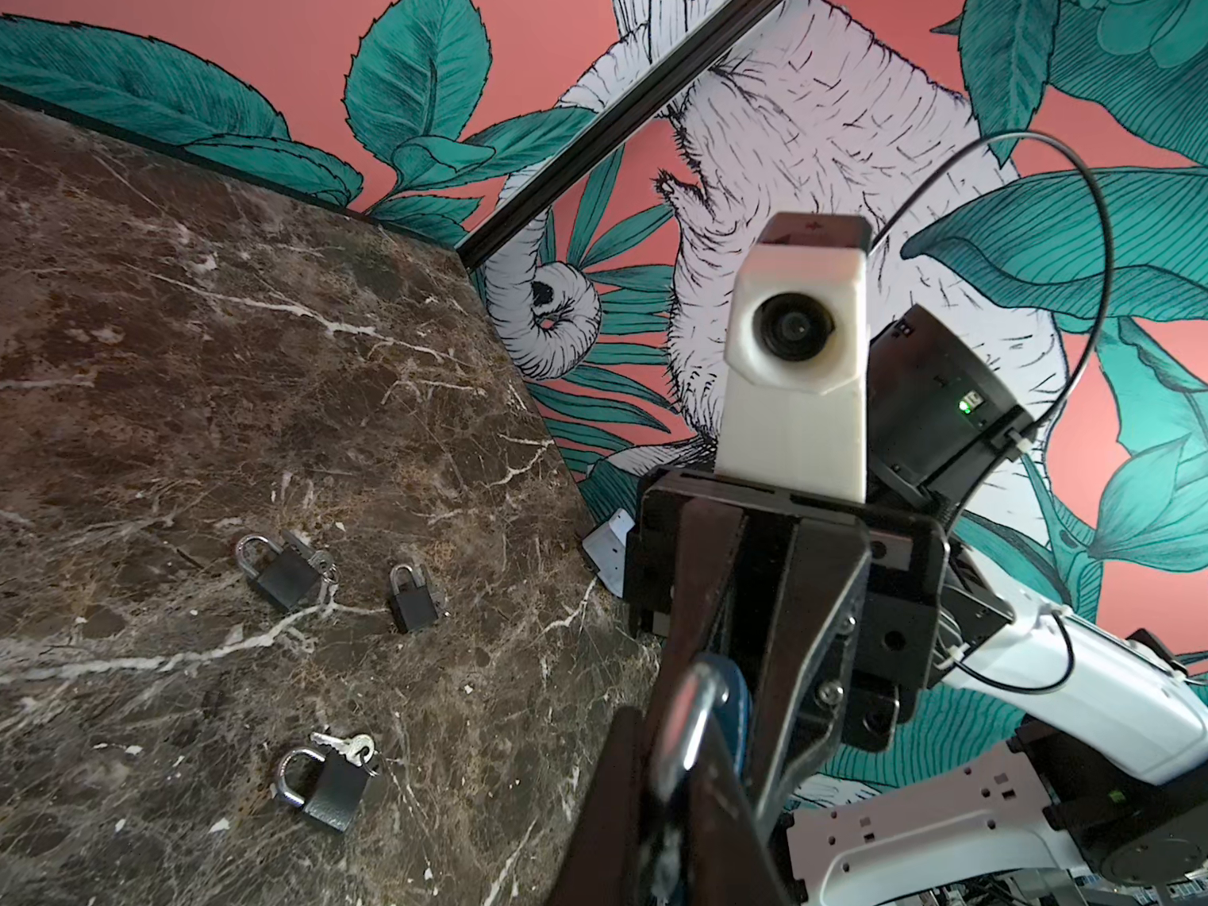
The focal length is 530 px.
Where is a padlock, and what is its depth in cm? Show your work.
Pixel: (333, 799)
Endpoints: (278, 762), (359, 802)
Apparent size = sqrt((359 - 278)^2 + (802 - 762)^2) = 90 px
Real size ≈ 5.0 cm
Distance = focal length * real size / apparent size = 530 * 5.0 / 90 = 29.4 cm
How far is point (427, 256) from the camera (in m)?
0.70
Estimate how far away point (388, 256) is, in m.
0.63
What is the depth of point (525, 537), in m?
0.59
